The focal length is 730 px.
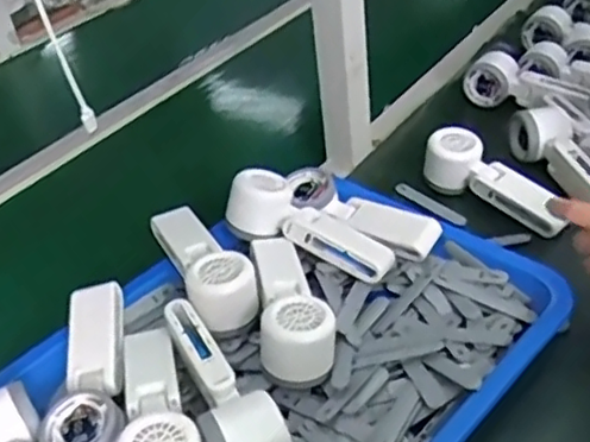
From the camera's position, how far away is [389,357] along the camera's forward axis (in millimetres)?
598

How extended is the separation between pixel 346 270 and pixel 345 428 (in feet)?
0.52

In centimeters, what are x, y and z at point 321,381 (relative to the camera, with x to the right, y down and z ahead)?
(2.1, 12.8, 57.8)

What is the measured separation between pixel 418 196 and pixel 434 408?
30.8 centimetres

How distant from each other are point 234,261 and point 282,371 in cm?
10.6

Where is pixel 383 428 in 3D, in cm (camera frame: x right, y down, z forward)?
(6.7, 15.7, 55.1)

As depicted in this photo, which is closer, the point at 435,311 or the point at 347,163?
the point at 435,311

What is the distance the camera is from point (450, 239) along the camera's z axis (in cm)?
68.9

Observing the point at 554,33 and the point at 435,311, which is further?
the point at 554,33

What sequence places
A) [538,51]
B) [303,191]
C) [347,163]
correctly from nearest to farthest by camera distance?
[303,191] < [347,163] < [538,51]

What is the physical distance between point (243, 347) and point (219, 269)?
0.07m

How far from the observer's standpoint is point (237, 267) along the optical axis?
61.3 centimetres

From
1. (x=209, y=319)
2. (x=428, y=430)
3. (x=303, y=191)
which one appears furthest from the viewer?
(x=303, y=191)

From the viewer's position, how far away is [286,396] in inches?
23.09

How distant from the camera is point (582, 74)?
0.91 m

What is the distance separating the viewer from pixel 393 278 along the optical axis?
0.68 m

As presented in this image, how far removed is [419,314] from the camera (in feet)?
2.11

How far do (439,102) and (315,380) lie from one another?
1.590ft

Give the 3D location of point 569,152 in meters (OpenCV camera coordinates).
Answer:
(0.290, -0.072, 0.768)

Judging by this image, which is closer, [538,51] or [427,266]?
[427,266]

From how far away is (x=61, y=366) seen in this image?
600mm

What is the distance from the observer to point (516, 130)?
827 millimetres

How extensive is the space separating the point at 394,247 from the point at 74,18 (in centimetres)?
101.1
